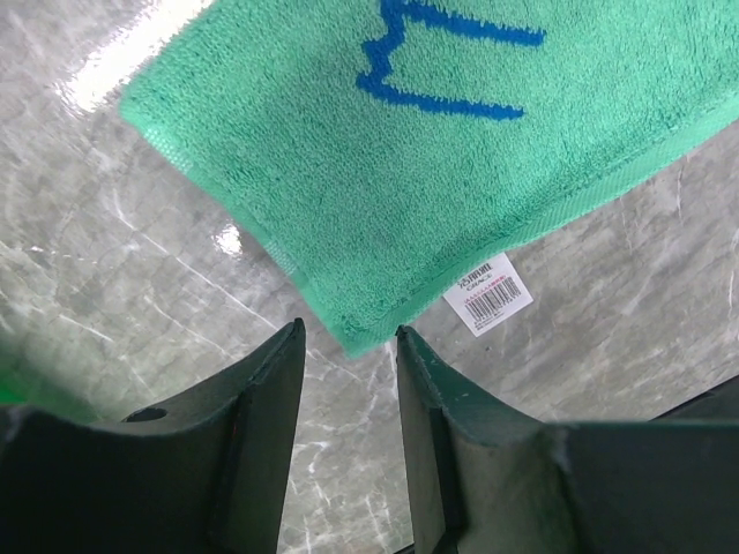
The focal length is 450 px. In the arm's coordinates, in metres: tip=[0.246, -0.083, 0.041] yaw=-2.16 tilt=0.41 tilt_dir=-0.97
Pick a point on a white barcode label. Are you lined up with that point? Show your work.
White barcode label: pixel (491, 293)
Spot straight below the gripper: (342, 292)
Offset right in the picture ≈ 0.065 m
Offset up in the picture ≈ -0.011 m
Picture right, in the arm's axes = (cos(yaw), sin(yaw)) = (cos(-2.16), sin(-2.16)) = (-0.556, -0.831)
Picture up, in the arm's axes = (-sin(yaw), cos(yaw)) = (0.831, -0.556)
Move = offset right * picture right + offset up * picture up = 0.065 * (-0.556, -0.831) + (-0.011) * (0.831, -0.556) = (-0.045, -0.048) m
Goal = tip + move = (0.246, -0.083) + (-0.045, -0.048) = (0.201, -0.131) m
Length of the move = sqrt((-0.045)^2 + (-0.048)^2) = 0.066 m
Lined up (within 0.02 m)? 0.066 >= 0.02, so no
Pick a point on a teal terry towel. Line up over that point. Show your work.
Teal terry towel: pixel (394, 143)
Spot straight below the gripper: (342, 292)
Offset right in the picture ≈ 0.018 m
Offset up in the picture ≈ 0.055 m
Picture right, in the arm's axes = (cos(yaw), sin(yaw)) = (cos(-2.16), sin(-2.16)) = (-0.556, -0.831)
Picture up, in the arm's axes = (-sin(yaw), cos(yaw)) = (0.831, -0.556)
Move = offset right * picture right + offset up * picture up = 0.018 * (-0.556, -0.831) + 0.055 * (0.831, -0.556) = (0.036, -0.046) m
Goal = tip + move = (0.246, -0.083) + (0.036, -0.046) = (0.282, -0.129) m
Length of the move = sqrt(0.036^2 + (-0.046)^2) = 0.058 m
Lined up before moving (within 0.02 m)? 0.058 >= 0.02, so no
